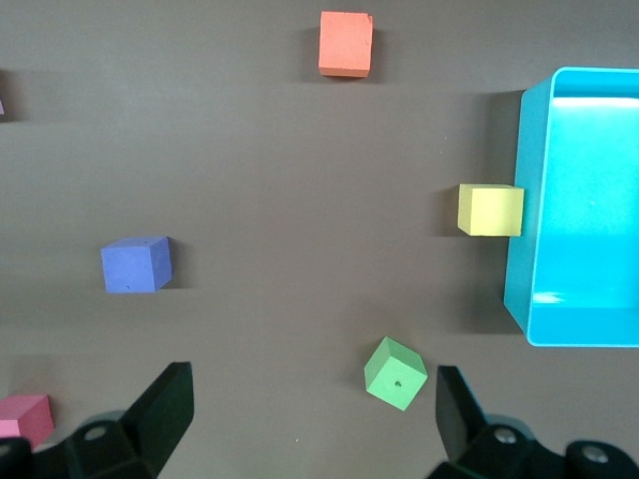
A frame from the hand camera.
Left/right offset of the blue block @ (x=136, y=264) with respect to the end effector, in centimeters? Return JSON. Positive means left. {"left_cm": 24.7}
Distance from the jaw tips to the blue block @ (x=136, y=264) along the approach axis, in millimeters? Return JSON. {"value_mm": 353}
